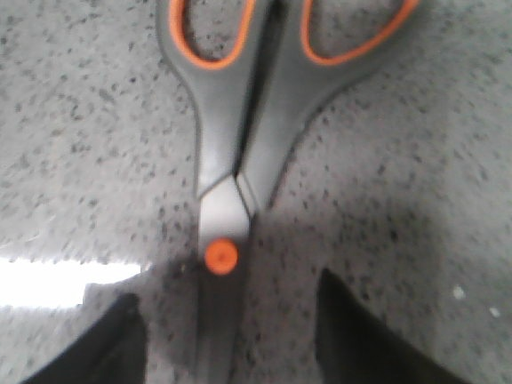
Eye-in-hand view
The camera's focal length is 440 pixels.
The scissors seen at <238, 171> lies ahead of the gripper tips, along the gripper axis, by 0.031 m.
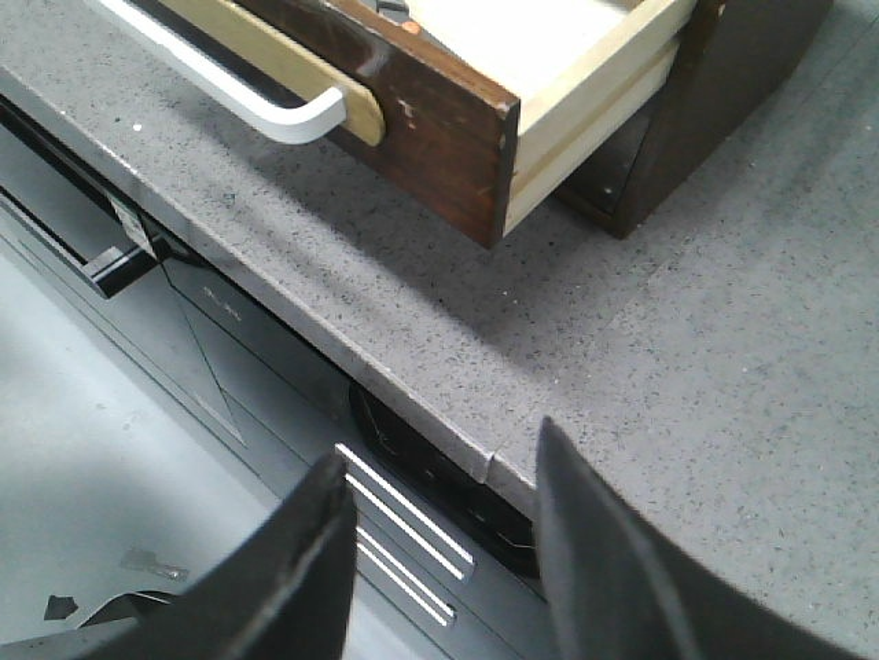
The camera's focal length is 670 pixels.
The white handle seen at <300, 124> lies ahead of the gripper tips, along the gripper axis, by 0.188 m.
